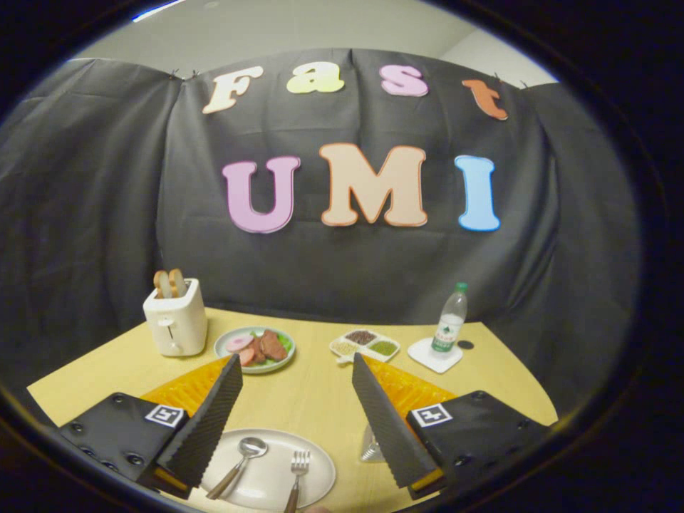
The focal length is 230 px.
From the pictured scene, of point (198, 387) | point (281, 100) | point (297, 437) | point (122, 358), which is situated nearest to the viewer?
point (198, 387)

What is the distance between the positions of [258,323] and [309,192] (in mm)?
377

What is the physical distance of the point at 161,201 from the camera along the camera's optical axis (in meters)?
0.56

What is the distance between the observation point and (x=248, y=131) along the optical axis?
506 mm

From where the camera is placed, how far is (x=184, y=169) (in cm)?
53.4

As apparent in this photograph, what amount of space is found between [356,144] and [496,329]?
0.67m

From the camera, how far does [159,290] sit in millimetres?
356

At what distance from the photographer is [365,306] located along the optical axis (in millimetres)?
606

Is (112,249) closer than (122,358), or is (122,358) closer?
(122,358)

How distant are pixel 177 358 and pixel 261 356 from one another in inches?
6.62

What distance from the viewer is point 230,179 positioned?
1.758ft

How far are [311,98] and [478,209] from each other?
541mm

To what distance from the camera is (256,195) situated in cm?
54.9

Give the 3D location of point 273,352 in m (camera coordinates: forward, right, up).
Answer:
(0.375, -0.118, -0.199)

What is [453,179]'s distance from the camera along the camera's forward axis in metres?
0.52

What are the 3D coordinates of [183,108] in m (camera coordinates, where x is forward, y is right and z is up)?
(0.486, -0.492, 0.587)

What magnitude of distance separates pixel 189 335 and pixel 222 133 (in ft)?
1.96

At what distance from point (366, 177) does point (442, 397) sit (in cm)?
52.5

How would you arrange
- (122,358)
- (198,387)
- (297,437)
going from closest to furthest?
(198,387) < (297,437) < (122,358)

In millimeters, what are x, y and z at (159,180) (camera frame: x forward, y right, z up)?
(543, -570, 295)

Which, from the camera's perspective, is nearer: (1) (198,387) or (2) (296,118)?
(1) (198,387)

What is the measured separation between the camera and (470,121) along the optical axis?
47.0 centimetres

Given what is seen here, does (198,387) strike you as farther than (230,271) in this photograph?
No
